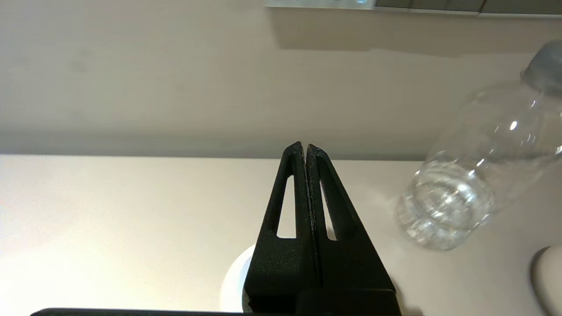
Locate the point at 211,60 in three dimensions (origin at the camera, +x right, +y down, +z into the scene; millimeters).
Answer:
(-68, -99, 278)

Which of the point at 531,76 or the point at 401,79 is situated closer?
the point at 531,76

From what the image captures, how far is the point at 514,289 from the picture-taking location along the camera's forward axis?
259 millimetres

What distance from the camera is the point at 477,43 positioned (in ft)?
0.859

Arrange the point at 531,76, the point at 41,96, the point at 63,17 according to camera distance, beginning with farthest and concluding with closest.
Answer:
1. the point at 41,96
2. the point at 63,17
3. the point at 531,76

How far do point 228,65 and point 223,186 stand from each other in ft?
0.427

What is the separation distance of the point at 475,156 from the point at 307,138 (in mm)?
187

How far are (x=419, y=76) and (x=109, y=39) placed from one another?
303 mm

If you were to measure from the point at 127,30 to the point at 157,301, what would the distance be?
241 mm

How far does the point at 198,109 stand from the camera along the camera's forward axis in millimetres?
325

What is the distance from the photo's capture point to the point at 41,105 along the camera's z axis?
321 mm

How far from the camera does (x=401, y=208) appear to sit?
297 millimetres

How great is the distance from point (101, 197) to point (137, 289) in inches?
4.60

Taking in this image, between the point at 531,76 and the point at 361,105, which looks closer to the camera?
the point at 531,76

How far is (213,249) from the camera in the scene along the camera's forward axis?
0.904ft

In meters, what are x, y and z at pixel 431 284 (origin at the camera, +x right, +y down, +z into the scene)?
(0.139, 0.113, 0.262)

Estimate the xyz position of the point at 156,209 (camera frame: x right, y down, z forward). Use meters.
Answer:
(-0.133, 0.050, 0.301)

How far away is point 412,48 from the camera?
10.51 inches

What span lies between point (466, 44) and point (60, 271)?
1.404ft

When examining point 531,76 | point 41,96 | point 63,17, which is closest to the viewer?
point 531,76

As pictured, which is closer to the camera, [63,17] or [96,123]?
[63,17]

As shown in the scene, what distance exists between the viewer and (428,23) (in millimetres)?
248

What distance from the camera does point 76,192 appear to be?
0.311 metres
